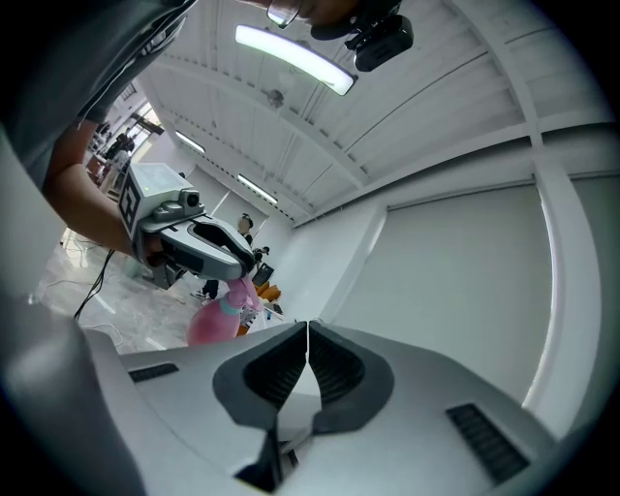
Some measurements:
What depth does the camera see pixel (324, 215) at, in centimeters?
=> Estimated at 312.3 centimeters.
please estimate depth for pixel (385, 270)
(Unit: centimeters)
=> It's 117.7 centimeters away.
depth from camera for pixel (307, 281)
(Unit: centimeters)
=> It's 191.9 centimeters away.
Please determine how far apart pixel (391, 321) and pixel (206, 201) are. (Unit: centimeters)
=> Estimated: 534.5 centimeters.
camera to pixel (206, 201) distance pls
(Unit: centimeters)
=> It's 399.5 centimeters away.
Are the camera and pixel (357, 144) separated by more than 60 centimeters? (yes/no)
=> yes
